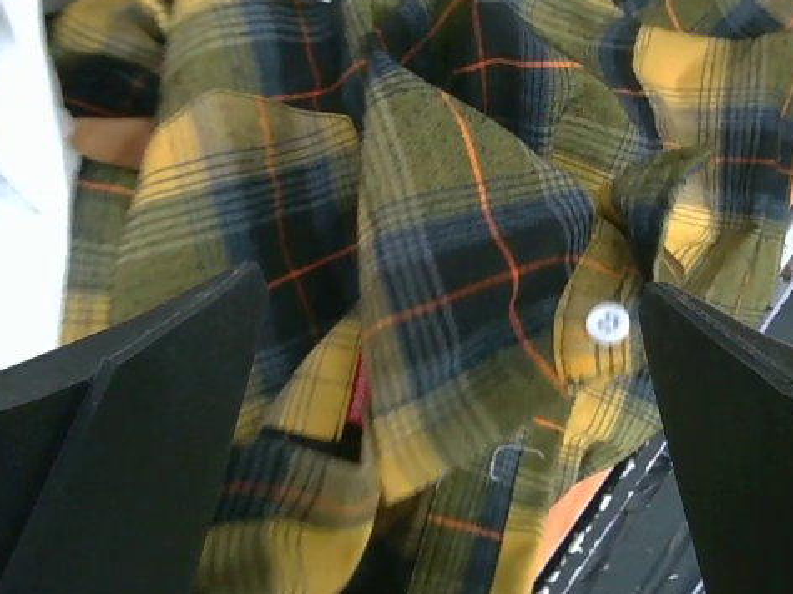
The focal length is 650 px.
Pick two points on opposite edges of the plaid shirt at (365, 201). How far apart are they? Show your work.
Actual size ≈ 30.5 cm
Edge pixels: (77, 201), (787, 201)
Apparent size = 787 - 77 = 710 px
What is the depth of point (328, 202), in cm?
24.3
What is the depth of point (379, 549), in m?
0.240
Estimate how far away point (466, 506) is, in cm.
24.6
